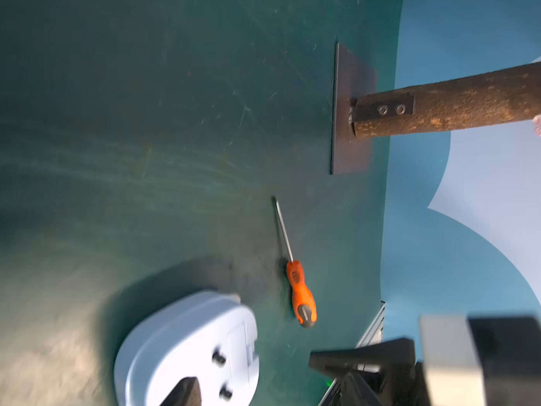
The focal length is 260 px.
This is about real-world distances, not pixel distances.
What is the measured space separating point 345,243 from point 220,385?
291 millimetres

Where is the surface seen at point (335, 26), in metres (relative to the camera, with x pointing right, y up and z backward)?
(0.073, 0.184, -0.312)

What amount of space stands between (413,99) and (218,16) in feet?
0.786

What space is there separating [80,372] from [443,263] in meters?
0.631

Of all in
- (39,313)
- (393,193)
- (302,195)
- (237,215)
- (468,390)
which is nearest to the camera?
(468,390)

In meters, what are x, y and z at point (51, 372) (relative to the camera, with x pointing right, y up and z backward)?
(-0.110, -0.079, -0.123)

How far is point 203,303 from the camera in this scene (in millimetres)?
168

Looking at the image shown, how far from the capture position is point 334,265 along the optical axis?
15.00 inches

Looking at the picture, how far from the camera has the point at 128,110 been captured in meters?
0.146

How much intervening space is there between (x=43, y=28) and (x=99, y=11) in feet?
0.088

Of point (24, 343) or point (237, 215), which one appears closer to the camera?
point (24, 343)

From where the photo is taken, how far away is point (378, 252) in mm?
558

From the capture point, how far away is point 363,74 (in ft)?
1.244

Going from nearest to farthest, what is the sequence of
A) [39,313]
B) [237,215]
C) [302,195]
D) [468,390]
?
[468,390] < [39,313] < [237,215] < [302,195]

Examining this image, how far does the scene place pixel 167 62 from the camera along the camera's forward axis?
162 millimetres

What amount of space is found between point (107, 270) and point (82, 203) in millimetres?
36

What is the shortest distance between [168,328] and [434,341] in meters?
0.141

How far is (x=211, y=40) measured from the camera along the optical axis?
185 mm

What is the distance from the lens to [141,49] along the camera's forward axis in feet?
0.491

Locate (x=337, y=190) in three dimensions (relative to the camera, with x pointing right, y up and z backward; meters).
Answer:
(0.094, 0.013, -0.363)

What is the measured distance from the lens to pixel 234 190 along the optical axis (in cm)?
21.0

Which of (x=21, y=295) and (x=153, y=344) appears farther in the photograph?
(x=153, y=344)

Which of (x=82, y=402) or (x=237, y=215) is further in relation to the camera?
(x=237, y=215)
